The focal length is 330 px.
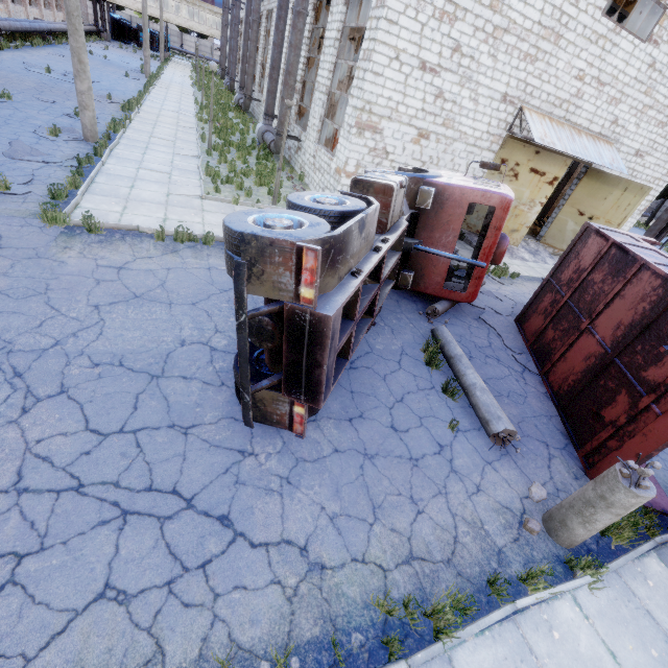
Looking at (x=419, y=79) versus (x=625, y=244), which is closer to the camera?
(x=625, y=244)

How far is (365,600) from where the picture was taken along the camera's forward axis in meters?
3.55

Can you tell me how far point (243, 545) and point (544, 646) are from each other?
3472 mm

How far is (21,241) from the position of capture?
675 cm

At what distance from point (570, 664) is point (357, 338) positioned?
180 inches

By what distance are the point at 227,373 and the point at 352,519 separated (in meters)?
2.91

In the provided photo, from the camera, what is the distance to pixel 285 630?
318 centimetres

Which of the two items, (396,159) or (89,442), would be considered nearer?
(89,442)

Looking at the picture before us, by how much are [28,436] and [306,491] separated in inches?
132

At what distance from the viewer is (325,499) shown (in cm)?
428

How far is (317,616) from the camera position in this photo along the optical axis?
3336mm

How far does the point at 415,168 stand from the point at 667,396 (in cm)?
733

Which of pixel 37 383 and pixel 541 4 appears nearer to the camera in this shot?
pixel 37 383

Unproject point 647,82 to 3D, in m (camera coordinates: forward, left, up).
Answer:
(13.92, -13.07, 10.46)

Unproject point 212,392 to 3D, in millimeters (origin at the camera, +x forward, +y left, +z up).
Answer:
(5105, 1859, -901)

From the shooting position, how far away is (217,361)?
563cm

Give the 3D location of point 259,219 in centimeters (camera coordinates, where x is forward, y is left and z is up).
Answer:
(415, 93, 142)

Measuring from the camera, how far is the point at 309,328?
373 cm

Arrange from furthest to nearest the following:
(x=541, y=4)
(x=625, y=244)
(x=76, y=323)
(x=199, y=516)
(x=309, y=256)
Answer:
(x=541, y=4) → (x=625, y=244) → (x=76, y=323) → (x=199, y=516) → (x=309, y=256)

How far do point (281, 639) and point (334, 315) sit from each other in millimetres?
3141

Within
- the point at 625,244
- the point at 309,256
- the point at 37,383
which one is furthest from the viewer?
the point at 625,244

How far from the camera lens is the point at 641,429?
204 inches

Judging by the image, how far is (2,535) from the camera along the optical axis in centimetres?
317
